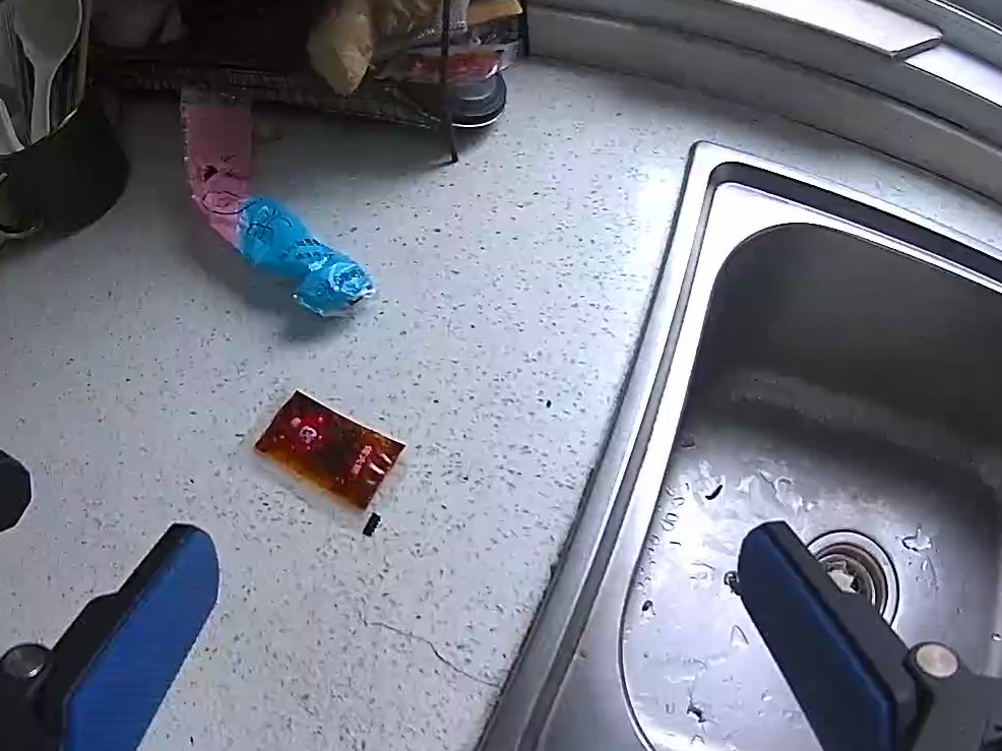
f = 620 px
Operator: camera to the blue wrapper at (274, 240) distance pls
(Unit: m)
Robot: 0.325 meters
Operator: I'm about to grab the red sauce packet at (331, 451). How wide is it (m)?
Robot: 0.035 meters
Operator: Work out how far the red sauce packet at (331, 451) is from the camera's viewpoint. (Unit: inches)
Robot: 11.0 inches
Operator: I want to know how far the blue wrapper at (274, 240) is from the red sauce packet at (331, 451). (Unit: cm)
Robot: 12.4 centimeters
